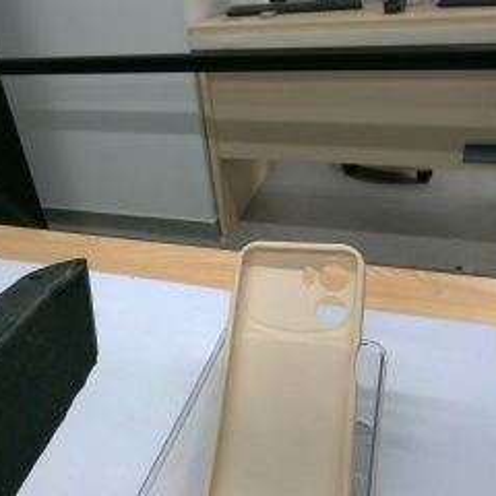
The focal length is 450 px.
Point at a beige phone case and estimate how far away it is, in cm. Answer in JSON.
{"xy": [286, 406], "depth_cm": 25.7}
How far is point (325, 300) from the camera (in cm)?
27.6
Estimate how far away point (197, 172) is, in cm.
159.9
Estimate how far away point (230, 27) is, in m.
1.293
